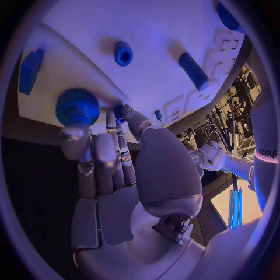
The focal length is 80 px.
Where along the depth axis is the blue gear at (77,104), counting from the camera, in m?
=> 0.073 m.
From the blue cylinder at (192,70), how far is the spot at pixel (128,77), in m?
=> 0.069 m.
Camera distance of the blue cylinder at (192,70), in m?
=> 0.056 m.
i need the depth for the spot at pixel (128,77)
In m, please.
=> 0.075 m.
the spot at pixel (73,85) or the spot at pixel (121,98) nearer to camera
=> The spot at pixel (73,85).
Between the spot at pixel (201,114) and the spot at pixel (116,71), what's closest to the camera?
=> The spot at pixel (116,71).
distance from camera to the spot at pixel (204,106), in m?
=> 0.275 m.
